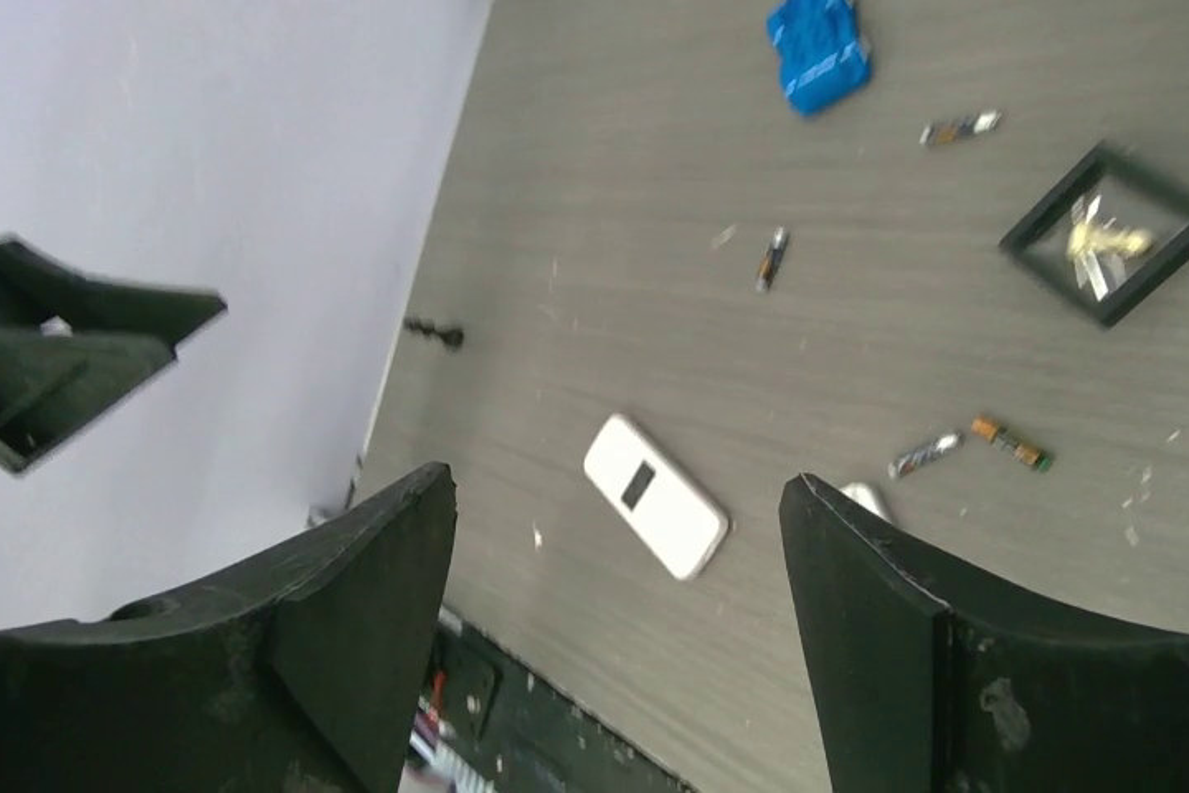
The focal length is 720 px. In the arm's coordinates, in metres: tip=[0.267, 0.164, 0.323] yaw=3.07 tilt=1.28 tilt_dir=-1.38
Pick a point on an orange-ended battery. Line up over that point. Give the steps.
Orange-ended battery: at (990, 430)
Going straight down, the gripper lands at: (1013, 564)
Gap right in the image ~ 0.001 m
Gap up in the image ~ 0.070 m
Image right, in the arm's axes = (cos(yaw), sin(yaw)) = (cos(3.07), sin(3.07)) = (-0.997, 0.072)
Image up, in the arm's axes = (-sin(yaw), cos(yaw)) = (-0.072, -0.997)
Move = gap right * image right + gap up * image up = 0.001 * (-0.997, 0.072) + 0.070 * (-0.072, -0.997) = (-0.006, -0.070) m
Target = tip + move = (0.267, 0.164) + (-0.006, -0.070) = (0.261, 0.094) m
Distance to move = sqrt((-0.006)**2 + (-0.070)**2) = 0.070 m
Already lined up (within 0.02 m)? 0.070 >= 0.02, so no
